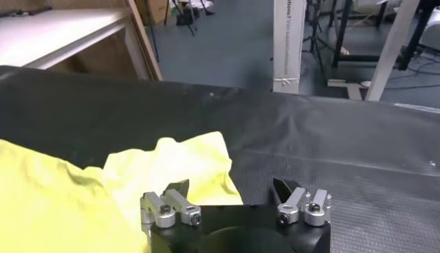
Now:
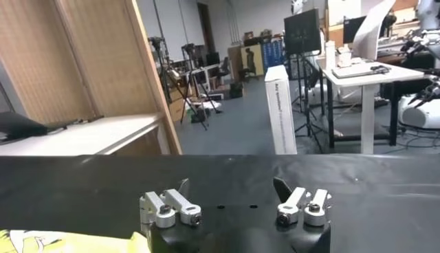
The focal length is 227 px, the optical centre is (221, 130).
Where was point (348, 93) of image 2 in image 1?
[366, 1]
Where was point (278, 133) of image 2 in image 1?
[281, 48]
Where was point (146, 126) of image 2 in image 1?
[105, 28]
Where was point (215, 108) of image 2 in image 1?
[205, 9]
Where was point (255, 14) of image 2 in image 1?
out of view
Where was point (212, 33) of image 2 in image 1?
out of view
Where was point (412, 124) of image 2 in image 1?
[431, 46]
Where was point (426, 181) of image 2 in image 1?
out of view
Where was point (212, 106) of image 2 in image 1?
[202, 6]
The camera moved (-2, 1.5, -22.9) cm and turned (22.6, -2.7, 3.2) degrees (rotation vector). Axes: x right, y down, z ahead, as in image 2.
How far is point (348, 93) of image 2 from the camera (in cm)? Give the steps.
Match in image 1: (366, 1)
Lens distortion: small
With the camera's turn undone = (366, 1) rotated by (-22.6, 2.7, -3.2) degrees = (357, 93)
Parallax in x = 357 - 348 = 9 px, too small to triangulate
Depth ≈ 329.7 cm
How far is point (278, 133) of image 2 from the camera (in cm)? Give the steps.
Match in image 1: (281, 48)
Lens distortion: small
With the camera's turn undone = (281, 48) rotated by (-22.6, 2.7, -3.2) degrees = (287, 137)
Parallax in x = 287 - 278 = 9 px, too small to triangulate
Depth ≈ 121.4 cm
